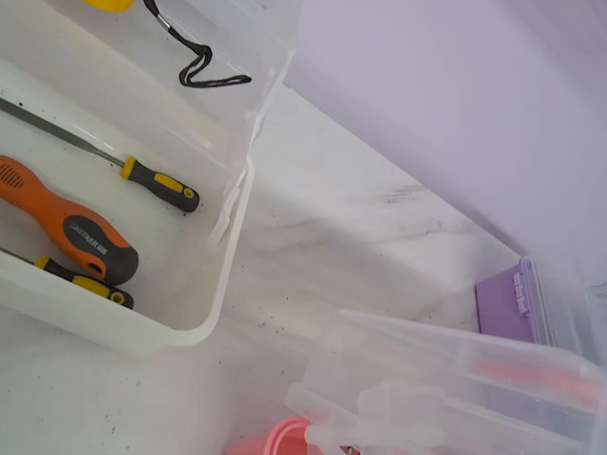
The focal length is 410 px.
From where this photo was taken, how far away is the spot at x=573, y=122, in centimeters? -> 54.9
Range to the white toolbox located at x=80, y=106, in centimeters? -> 32.1
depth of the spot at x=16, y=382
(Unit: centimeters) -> 21.4
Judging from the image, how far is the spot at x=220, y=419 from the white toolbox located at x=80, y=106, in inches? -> 9.7
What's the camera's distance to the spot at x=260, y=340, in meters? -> 0.329
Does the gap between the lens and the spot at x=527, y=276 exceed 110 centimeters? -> nope
